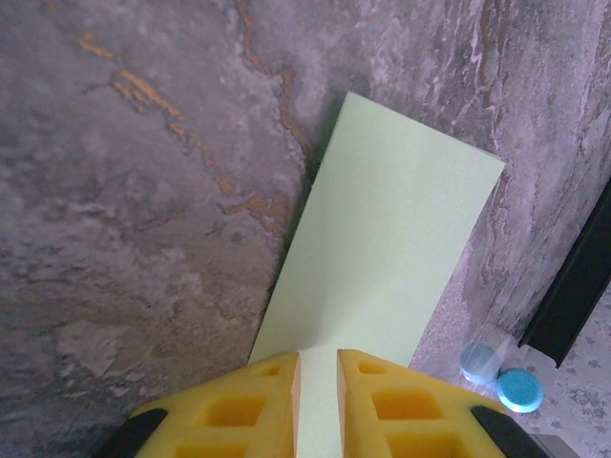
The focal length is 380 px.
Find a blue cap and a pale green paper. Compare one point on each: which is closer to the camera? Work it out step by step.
Blue cap: at (518, 386), depth ≈ 39.2 cm
Pale green paper: at (399, 193), depth ≈ 7.8 cm
Compare the depths: 7.8 < 39.2
Answer: pale green paper
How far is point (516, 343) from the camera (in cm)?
41.4
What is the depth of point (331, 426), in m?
0.103
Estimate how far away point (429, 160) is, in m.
0.078
